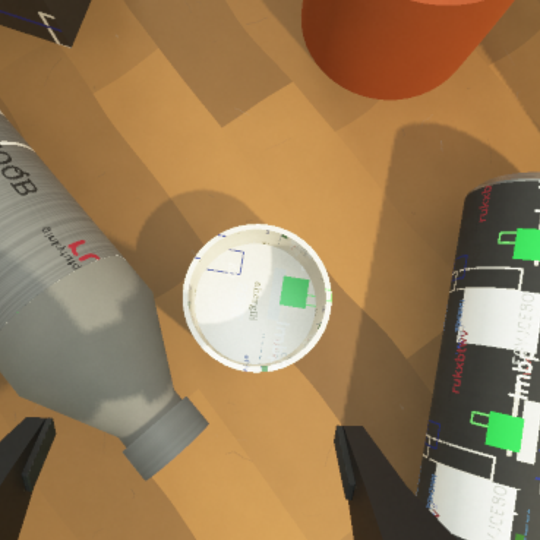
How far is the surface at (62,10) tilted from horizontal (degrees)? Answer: 90
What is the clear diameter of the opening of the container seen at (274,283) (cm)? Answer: 5
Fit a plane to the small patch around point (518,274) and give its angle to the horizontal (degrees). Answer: 33
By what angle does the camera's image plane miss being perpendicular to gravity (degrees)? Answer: 9
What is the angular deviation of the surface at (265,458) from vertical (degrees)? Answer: 90
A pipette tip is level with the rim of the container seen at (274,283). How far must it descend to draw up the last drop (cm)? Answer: 3
